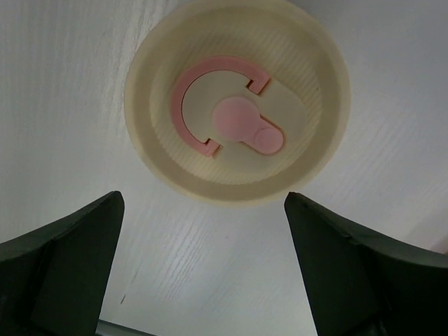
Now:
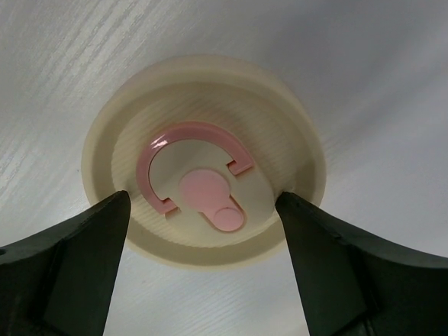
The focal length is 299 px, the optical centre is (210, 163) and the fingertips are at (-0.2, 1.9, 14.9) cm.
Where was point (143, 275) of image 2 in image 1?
[221, 228]
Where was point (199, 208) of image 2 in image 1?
[238, 138]
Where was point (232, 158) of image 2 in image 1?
[248, 78]
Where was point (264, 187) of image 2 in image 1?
[289, 95]
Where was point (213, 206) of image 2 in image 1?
[250, 132]
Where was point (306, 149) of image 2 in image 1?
[313, 42]
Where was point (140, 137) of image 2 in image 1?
[166, 92]
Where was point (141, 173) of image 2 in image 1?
[178, 124]
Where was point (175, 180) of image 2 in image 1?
[208, 118]
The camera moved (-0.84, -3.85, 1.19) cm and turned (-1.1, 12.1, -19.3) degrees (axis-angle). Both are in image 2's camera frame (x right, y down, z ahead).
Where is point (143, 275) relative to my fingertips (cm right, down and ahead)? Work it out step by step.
In image 1: (221, 228)
Lens distortion: small
With the camera's turn undone = (221, 228) rotated by (1.1, -12.1, 19.3) degrees = (137, 213)
Shift in y = 213 - 275 = -62 px
Pixels from centre = 213 - 163 = 50 px
Depth = (focal length * move down - pixels from centre * move ahead) / shift = (299 * (-3.85) - 50 * 1.19) / (-62) = (-1151.15 - 59.5) / (-62) = -1210.65 / (-62) = 19.5 cm
Right of the camera = (x - centre x) * depth / focal length = (143 - 210) * 19.5 / 299 = -4.4 cm
Down from the camera = (y - centre y) * depth / focal length = (275 - 163) * 19.5 / 299 = 7.3 cm
From the fingertips = (right, down, depth) - fingertips = (-4.4, 7.3, 19.5) - (-0.2, 1.9, 14.9) = (-4.2, 5.4, 4.6) cm
Between the fingers? no
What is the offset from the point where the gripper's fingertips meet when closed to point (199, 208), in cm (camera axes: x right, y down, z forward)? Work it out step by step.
In image 1: (238, 138)
Lens distortion: small
With the camera's turn undone = (238, 138) rotated by (1.1, -12.1, 19.3) degrees = (183, 132)
Shift in y = 132 - 208 = -76 px
Pixels from centre = 132 - 163 = -31 px
Depth = (focal length * move down - pixels from centre * move ahead) / shift = (299 * (-3.85) - (-31) * 1.19) / (-76) = (-1151.15 - (-36.89)) / (-76) = -1114.26 / (-76) = 14.7 cm
Right of the camera = (x - centre x) * depth / focal length = (199 - 210) * 14.7 / 299 = -0.5 cm
Down from the camera = (y - centre y) * depth / focal length = (208 - 163) * 14.7 / 299 = 2.2 cm
From the fingertips = (right, down, depth) - fingertips = (-0.5, 2.2, 14.7) - (-0.2, 1.9, 14.9) = (-0.3, 0.3, -0.2) cm
Between the fingers? yes
